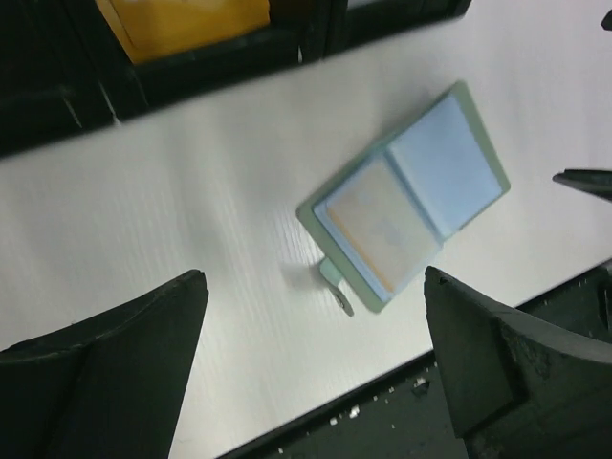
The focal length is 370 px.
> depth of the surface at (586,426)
2.4 in
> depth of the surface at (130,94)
6.8 in
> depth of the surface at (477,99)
12.2 in
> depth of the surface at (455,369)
4.5 in
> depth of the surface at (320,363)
10.8 in
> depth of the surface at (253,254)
9.7 in
